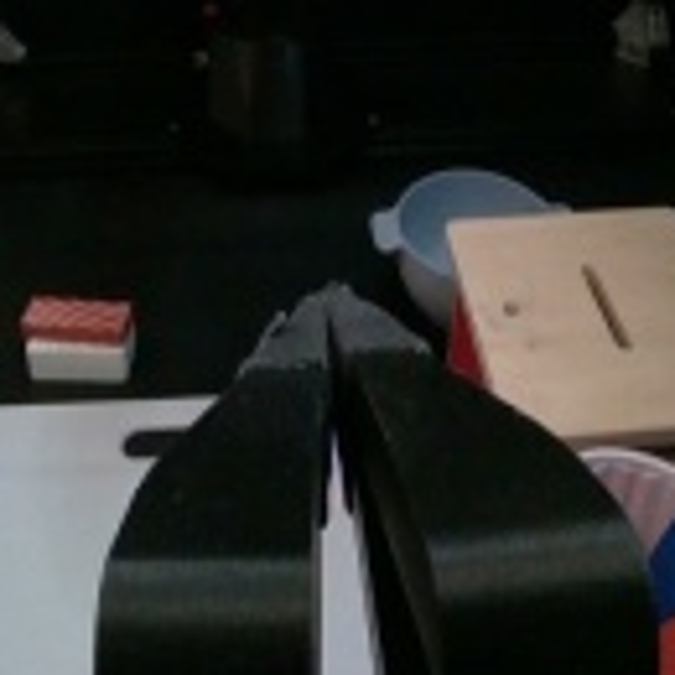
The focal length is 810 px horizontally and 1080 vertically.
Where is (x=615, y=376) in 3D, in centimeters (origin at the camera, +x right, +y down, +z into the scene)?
(15.4, 1.5, 46.3)

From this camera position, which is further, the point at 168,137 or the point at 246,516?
the point at 168,137

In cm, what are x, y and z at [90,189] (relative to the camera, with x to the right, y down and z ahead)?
(-23.2, -10.5, 74.6)

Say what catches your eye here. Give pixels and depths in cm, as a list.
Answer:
- red-and-white toy [80, 334]: 56.8 cm

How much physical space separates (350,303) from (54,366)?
1.595 ft

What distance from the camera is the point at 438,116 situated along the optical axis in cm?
85.4

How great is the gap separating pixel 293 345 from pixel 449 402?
2.7 centimetres

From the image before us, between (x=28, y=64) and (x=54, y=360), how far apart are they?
0.418 metres

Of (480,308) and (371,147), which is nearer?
(480,308)

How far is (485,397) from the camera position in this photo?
10.2 cm

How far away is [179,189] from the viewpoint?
751 mm

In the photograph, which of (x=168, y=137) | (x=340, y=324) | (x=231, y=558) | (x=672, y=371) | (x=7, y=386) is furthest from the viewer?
(x=168, y=137)

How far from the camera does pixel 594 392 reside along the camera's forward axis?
0.454 meters

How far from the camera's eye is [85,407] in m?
0.560

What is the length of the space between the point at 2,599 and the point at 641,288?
1.332 ft

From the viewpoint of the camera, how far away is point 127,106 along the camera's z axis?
0.839 meters

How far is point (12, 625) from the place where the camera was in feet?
1.467

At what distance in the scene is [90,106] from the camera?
2.745 ft
